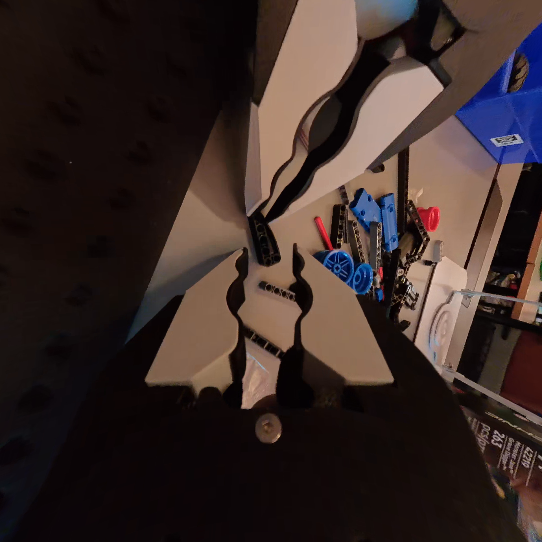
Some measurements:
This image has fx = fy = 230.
Compared with the spot at pixel (386, 515), the beam near (264, 240) is farther from the lens by 11.8 cm.
As the crow flies, the spot at pixel (404, 263) to the beam near (264, 240) is 19.7 cm.
Along the camera's viewing axis, the blue bin near (505, 117) is 28.5 cm out.
